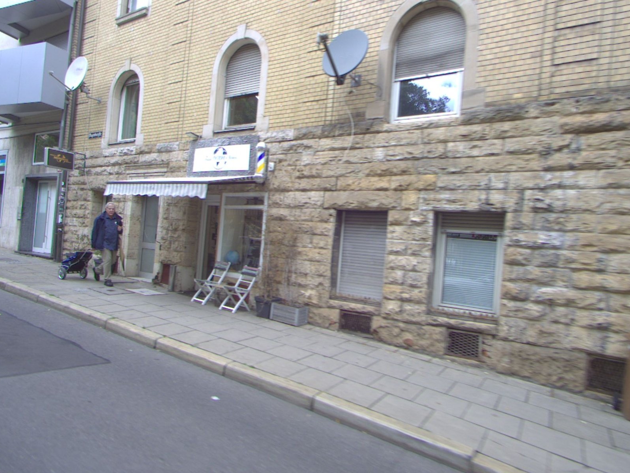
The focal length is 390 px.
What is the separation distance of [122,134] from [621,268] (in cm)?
1157

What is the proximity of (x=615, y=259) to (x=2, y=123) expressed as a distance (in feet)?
57.3

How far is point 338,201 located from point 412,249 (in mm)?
1550

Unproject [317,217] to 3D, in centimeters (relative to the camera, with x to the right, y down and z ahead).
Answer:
(4, -32, 698)

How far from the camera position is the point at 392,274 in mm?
6141

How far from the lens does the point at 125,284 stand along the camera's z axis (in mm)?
8952

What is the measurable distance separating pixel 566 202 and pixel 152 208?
936 centimetres

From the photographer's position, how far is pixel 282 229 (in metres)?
7.35

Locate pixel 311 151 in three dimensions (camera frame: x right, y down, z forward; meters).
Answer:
(-0.07, -1.49, 7.16)

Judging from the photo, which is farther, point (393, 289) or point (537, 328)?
point (393, 289)

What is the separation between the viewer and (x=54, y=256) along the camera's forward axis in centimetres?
1148

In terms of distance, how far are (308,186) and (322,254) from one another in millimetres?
1212

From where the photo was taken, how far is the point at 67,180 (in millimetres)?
11692

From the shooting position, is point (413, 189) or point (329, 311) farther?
point (329, 311)

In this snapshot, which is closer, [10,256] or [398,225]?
[398,225]

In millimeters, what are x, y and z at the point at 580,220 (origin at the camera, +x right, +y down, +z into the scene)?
(3373, -187, 4861)

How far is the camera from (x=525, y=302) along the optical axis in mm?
5121

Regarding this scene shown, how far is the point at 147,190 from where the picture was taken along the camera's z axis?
7.25 m

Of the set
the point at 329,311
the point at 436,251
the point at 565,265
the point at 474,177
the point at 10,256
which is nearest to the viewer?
the point at 565,265

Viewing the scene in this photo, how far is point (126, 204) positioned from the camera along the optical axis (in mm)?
10058

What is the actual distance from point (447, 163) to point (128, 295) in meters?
6.42

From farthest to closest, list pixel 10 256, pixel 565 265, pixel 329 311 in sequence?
pixel 10 256
pixel 329 311
pixel 565 265

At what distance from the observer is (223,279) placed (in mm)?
8068
